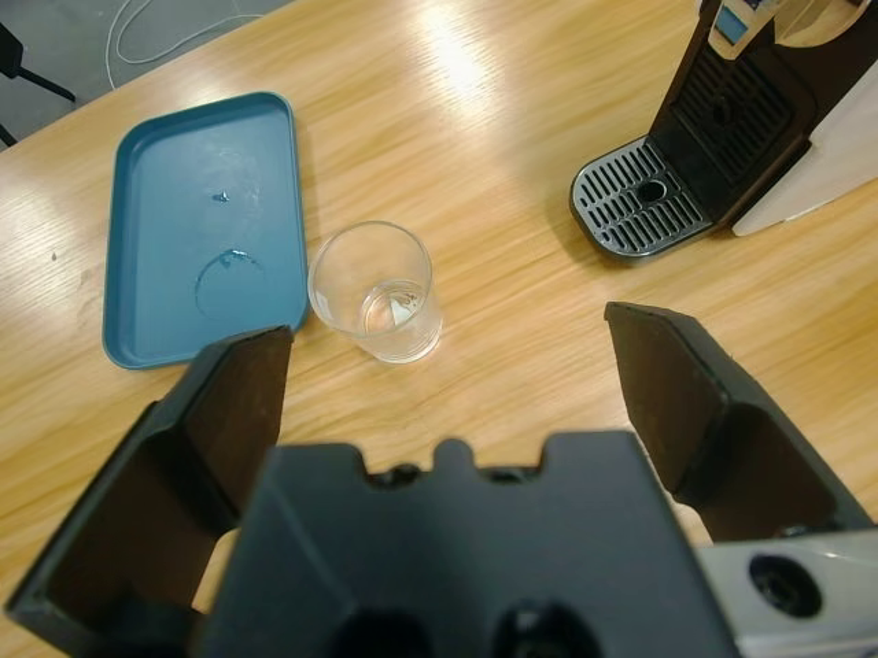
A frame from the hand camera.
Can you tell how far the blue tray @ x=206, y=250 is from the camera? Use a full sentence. The camera is separated from the blue tray @ x=206, y=250 by 0.342 m.
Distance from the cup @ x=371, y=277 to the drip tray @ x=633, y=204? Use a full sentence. The distance from the drip tray @ x=633, y=204 to the cup @ x=371, y=277 is 0.197 m.
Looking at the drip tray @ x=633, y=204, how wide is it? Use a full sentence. In reality, the drip tray @ x=633, y=204 is 0.074 m wide.
